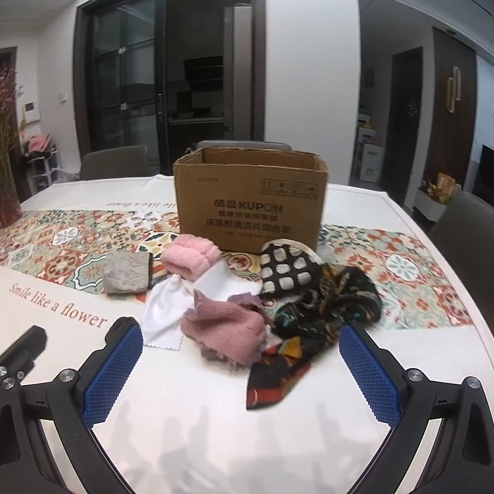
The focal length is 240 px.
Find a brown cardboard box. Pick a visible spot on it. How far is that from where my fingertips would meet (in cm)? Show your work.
Where the fingertips would meet: pixel (242, 320), depth: about 12.9 cm
Brown cardboard box: pixel (242, 199), depth: about 35.4 cm
Forward = object depth - fingertip depth = 35.4 - 12.9 = 22.5 cm
Right of the fingertips: about 0.1 cm
Down from the fingertips: about -11.6 cm
Total distance = sqrt(forward^2 + right^2 + down^2) = sqrt(22.5^2 + 0.1^2 + (-11.6)^2) = 25.3 cm
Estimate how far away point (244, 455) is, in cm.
16.1
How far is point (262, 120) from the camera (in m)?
1.38
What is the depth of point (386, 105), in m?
2.63
